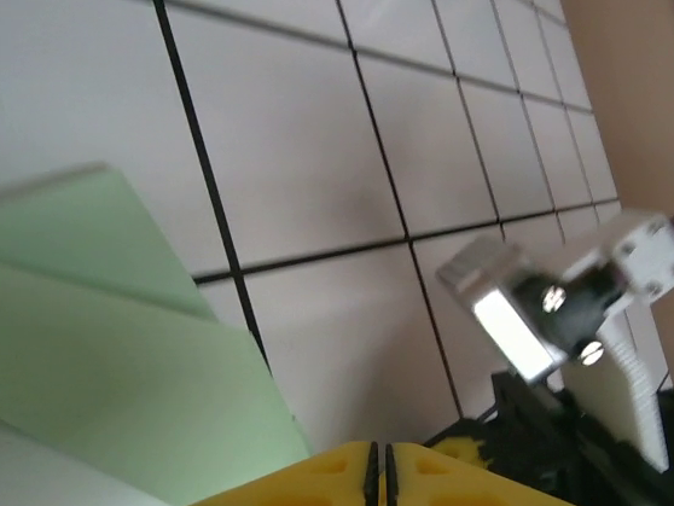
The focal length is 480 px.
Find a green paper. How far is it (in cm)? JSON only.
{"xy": [162, 396], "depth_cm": 13.9}
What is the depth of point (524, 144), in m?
0.373
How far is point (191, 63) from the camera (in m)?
0.170
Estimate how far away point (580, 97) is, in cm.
51.2
